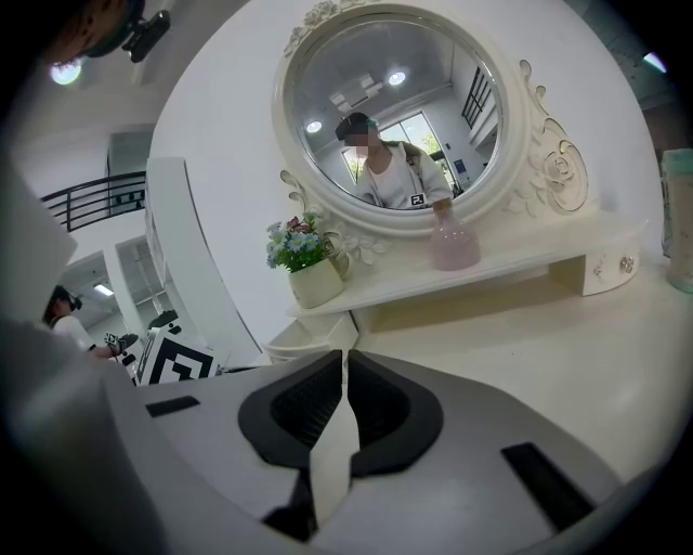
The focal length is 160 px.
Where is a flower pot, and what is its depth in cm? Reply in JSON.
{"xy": [316, 284], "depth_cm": 30.6}
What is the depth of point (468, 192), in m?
0.230
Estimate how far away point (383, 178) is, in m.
0.298
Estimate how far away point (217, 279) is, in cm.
77.4
